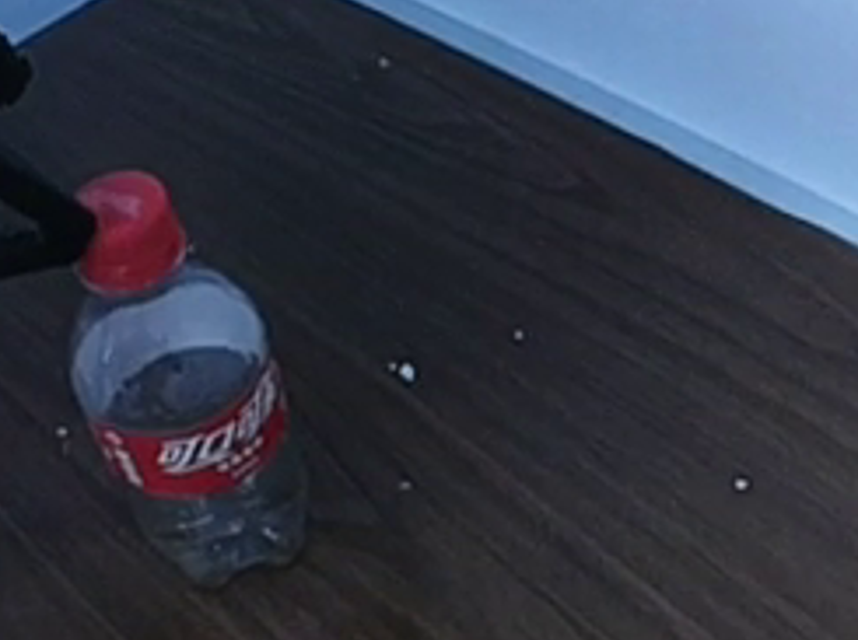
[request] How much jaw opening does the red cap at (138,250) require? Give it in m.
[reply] 0.023 metres
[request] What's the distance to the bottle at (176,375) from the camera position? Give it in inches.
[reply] 13.1 inches
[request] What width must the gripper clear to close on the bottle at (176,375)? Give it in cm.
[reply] 5.9 centimetres
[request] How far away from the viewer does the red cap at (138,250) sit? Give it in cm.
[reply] 30.5 centimetres
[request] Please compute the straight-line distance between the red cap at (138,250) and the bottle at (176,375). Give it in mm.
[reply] 45 millimetres
